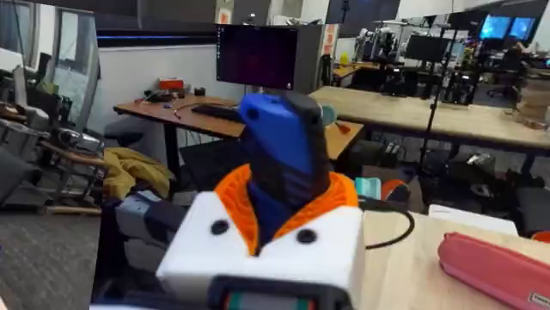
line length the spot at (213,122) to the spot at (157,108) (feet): 1.2
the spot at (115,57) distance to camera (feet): 5.7
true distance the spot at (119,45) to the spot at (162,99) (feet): 1.2
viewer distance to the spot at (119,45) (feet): 5.8
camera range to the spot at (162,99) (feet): 6.1
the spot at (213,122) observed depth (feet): 5.3
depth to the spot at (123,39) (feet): 5.8
